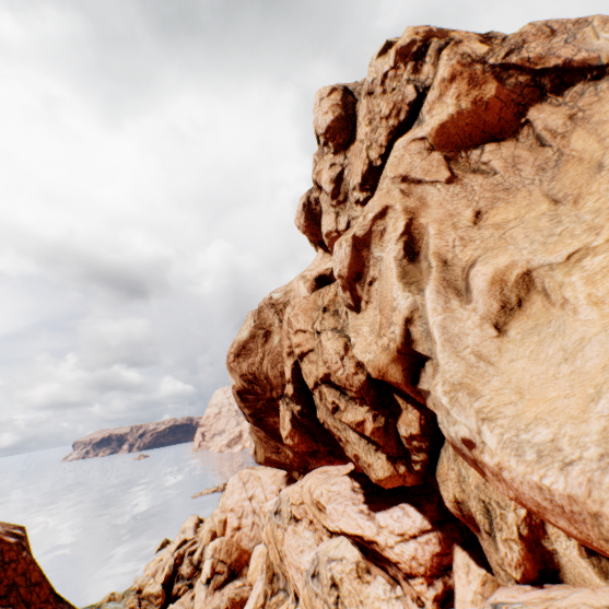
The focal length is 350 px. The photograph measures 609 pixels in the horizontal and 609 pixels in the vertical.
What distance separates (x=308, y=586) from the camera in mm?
19440

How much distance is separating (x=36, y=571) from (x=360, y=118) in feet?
77.2

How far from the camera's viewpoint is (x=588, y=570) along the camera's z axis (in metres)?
8.21

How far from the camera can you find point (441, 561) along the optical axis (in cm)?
1423

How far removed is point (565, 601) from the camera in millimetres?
7144

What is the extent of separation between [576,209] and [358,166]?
9.28m

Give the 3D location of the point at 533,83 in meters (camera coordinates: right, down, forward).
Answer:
(8.38, -8.12, 13.04)

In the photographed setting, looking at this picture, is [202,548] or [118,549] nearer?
[202,548]

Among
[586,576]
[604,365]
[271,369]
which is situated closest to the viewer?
[604,365]

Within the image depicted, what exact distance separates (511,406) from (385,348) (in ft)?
14.8

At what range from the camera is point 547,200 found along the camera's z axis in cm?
962

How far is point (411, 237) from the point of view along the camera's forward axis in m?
10.5

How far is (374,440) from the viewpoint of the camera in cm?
1214

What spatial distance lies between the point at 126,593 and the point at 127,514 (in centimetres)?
3865

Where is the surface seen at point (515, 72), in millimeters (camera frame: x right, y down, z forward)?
(7753, -8544, 13044)

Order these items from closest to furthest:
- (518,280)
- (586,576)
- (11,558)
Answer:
(518,280)
(586,576)
(11,558)

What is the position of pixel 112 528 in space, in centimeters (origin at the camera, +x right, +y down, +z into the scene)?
(-3532, 4103, 6345)

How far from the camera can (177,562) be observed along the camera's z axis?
35876mm

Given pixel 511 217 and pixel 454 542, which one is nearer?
pixel 511 217

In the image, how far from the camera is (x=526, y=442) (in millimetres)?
5340

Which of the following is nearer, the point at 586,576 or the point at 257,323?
the point at 586,576

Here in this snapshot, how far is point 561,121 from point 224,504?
42915 millimetres

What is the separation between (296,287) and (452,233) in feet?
52.7
